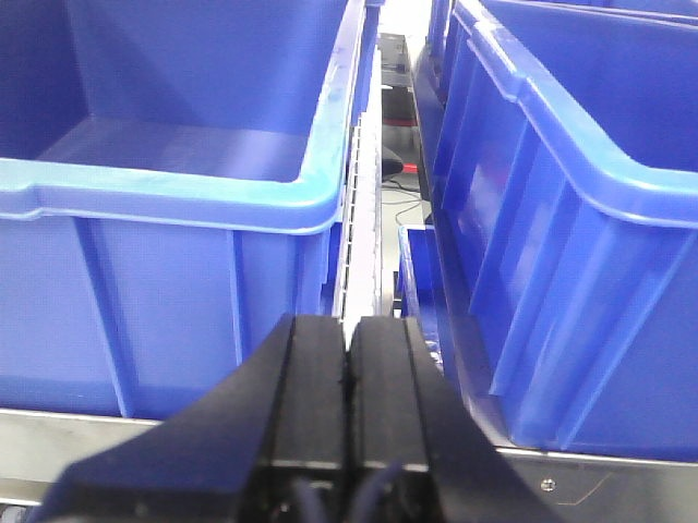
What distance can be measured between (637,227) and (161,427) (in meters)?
0.19

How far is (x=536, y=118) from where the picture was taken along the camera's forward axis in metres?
0.27

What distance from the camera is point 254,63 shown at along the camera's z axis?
59.9 centimetres

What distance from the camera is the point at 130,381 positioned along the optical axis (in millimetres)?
284

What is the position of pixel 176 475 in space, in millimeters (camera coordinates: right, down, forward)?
(-17, 26, 59)

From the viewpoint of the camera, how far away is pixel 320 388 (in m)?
0.09

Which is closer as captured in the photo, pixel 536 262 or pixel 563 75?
pixel 536 262

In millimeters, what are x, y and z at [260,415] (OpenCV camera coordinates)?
(-11, 25, 76)

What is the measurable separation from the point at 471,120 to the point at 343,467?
1.296ft

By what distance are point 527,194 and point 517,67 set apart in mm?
74

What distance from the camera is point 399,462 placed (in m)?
0.07

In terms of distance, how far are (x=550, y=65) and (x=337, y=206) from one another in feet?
1.17

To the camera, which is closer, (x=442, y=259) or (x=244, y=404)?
(x=244, y=404)

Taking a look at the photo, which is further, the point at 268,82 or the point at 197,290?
the point at 268,82

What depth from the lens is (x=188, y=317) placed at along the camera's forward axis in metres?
0.26

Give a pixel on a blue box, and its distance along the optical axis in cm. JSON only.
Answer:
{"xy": [165, 185], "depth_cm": 21.5}

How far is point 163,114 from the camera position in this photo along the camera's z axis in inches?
24.09

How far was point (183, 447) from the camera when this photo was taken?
0.218 feet
